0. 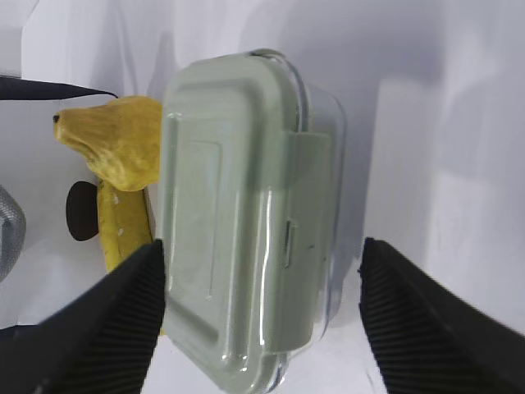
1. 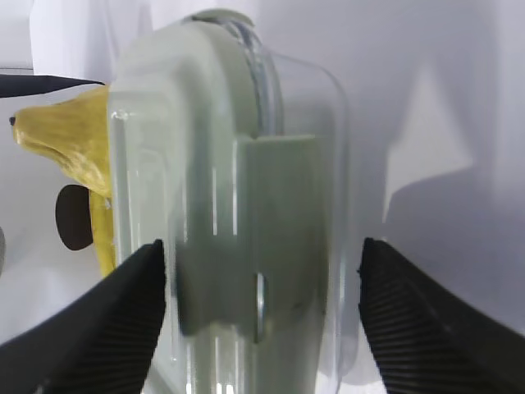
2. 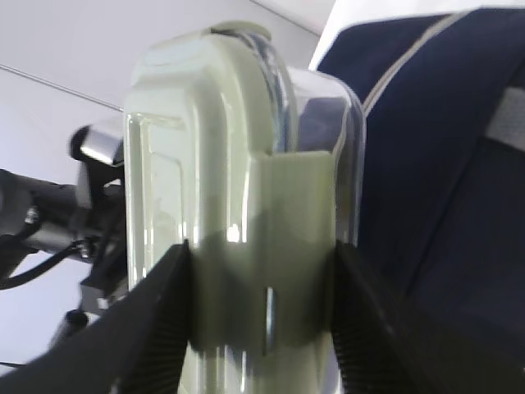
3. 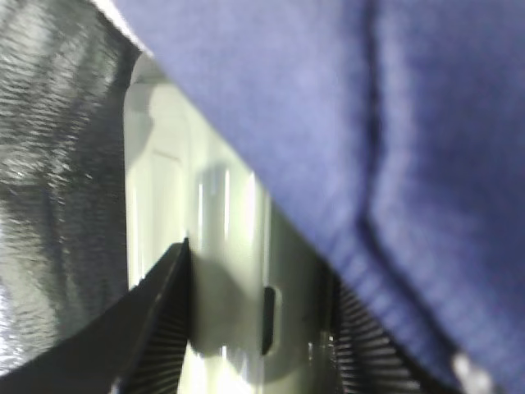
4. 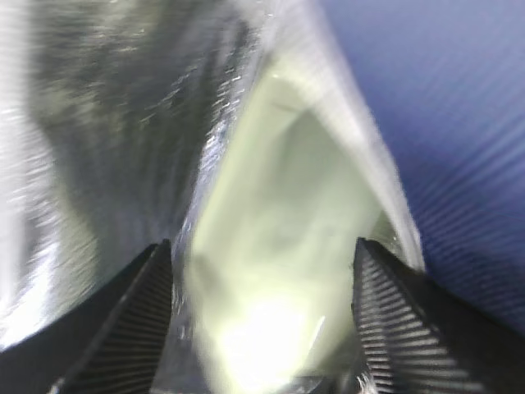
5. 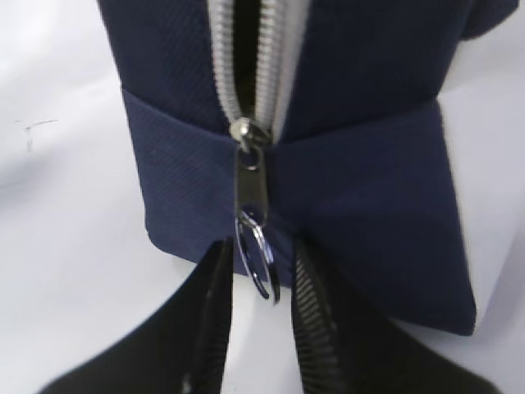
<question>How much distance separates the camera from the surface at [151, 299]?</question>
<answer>about 0.179 m</answer>
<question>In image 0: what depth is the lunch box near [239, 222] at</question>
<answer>about 0.157 m</answer>
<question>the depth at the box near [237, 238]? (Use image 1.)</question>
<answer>about 0.095 m</answer>
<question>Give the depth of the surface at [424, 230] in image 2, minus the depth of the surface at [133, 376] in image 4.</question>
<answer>0.073 m</answer>
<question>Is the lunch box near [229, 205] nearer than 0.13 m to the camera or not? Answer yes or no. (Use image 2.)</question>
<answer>yes</answer>
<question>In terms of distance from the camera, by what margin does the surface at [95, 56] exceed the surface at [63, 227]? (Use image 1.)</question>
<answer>about 0.082 m</answer>
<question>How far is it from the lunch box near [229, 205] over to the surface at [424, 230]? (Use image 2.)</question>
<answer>about 0.097 m</answer>
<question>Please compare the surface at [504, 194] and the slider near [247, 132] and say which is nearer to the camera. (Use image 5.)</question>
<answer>the slider near [247, 132]</answer>
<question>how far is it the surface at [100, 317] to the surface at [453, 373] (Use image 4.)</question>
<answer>about 0.063 m</answer>
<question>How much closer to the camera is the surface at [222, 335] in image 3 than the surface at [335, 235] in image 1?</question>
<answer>0.050 m</answer>
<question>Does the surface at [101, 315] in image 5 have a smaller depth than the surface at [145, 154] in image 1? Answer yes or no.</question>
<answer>no</answer>
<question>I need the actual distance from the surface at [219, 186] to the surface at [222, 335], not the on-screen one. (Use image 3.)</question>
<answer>about 0.036 m</answer>
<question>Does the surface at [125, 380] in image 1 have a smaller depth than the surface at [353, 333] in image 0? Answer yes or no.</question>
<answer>yes</answer>
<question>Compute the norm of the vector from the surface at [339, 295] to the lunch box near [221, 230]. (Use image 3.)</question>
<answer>about 0.035 m</answer>
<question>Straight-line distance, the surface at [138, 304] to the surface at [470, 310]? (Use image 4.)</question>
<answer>about 0.070 m</answer>
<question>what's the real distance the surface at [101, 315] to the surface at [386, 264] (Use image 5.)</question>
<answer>about 0.124 m</answer>
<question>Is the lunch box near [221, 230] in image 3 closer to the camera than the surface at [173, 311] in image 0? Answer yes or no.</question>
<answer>yes</answer>
